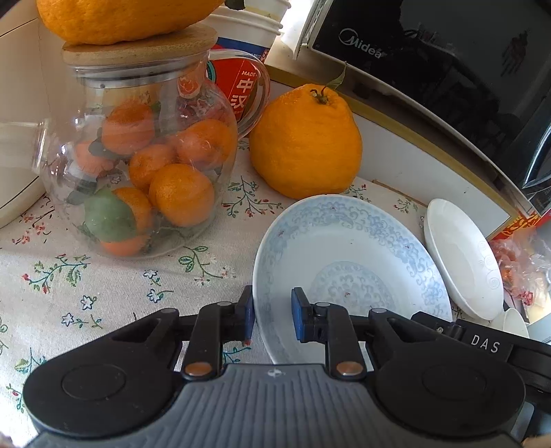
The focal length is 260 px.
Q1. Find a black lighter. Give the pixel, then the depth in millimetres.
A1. Can't see any black lighter

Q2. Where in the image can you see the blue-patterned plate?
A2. column 344, row 248

